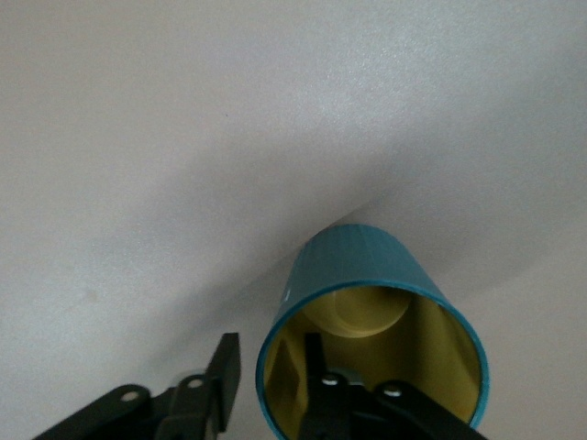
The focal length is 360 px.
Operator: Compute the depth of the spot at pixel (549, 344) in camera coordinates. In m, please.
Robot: 0.218
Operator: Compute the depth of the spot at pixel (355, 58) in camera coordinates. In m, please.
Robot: 0.190
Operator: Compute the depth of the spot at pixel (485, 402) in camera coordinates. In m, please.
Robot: 0.125
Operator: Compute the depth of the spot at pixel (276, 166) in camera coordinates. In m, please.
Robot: 0.208
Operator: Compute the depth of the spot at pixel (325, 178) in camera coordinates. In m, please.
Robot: 0.207
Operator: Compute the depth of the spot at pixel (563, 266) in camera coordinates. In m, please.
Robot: 0.206
